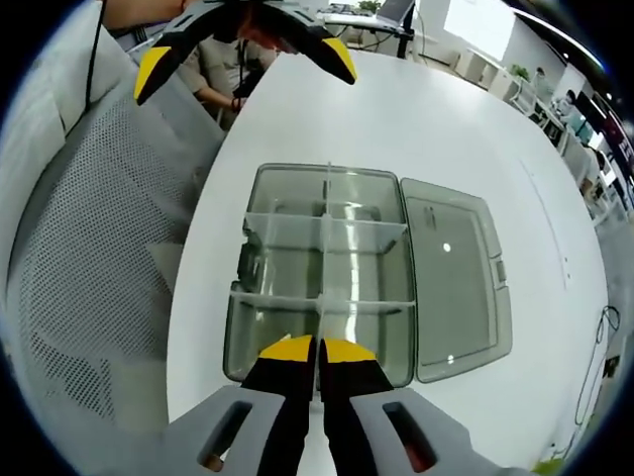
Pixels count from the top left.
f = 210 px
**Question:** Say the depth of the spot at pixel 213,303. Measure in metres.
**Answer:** Around 0.161 metres.

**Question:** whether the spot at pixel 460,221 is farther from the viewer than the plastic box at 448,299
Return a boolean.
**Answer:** True

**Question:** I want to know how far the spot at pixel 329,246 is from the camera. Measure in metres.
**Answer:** Somewhere near 0.177 metres.

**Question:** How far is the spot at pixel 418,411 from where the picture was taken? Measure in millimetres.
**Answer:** Maybe 43 millimetres.

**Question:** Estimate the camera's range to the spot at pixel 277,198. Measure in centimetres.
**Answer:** I'd estimate 19.3 centimetres.

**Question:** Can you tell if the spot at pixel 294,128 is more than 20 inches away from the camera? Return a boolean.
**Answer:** False

